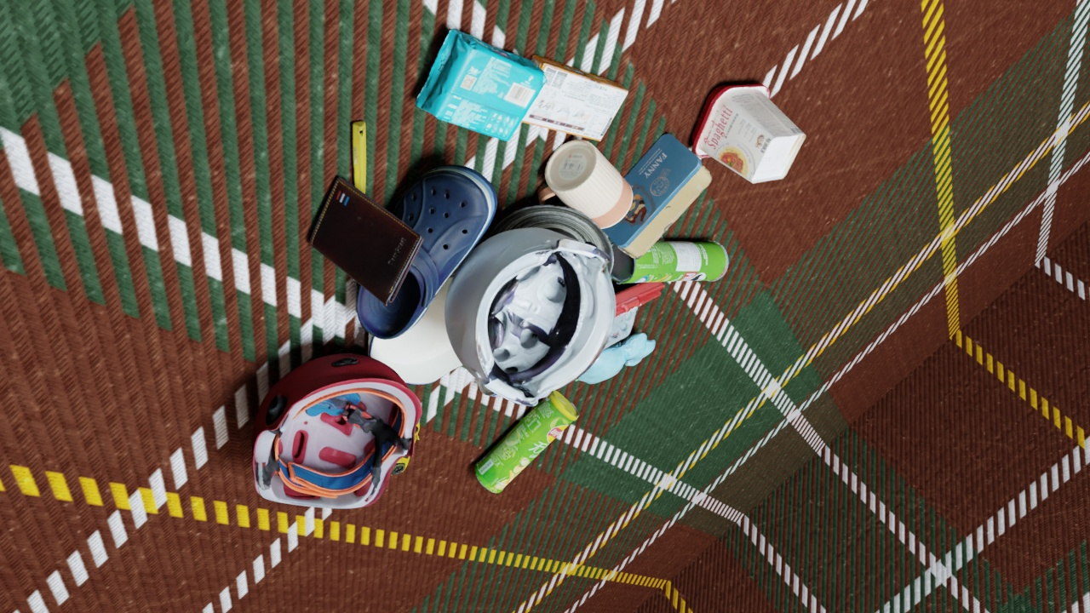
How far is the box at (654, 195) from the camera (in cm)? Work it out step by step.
Edges: (693, 152), (612, 242)
Real size across the view ≈ 17.6 cm
Size in pixels = √((693 − 612)² + (242 − 152)²) = 121 px
Focal length ≈ 780 px
Depth = focal length × real size ÷ size in pixels = 780 × 17.6 ÷ 121 = 113.5 cm
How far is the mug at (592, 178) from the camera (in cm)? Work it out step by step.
Edges: (545, 163), (632, 202)
Real size across the view ≈ 12.8 cm
Size in pixels = √((632 − 545)² + (202 − 163)²) = 95 px
Depth = focal length × real size ÷ size in pixels = 780 × 12.8 ÷ 95 = 105.1 cm
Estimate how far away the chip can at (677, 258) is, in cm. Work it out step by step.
Edges: (613, 262), (728, 259)
Real size across the view ≈ 19.0 cm
Size in pixels = √((728 − 613)² + (262 − 259)²) = 115 px
Depth = focal length × real size ÷ size in pixels = 780 × 19.0 ÷ 115 = 128.9 cm
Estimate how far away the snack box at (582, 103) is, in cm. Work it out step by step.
Edges: (531, 59), (628, 92)
Real size across the view ≈ 12.6 cm
Size in pixels = √((628 − 531)² + (92 − 59)²) = 102 px
Depth = focal length × real size ÷ size in pixels = 780 × 12.6 ÷ 102 = 96.4 cm
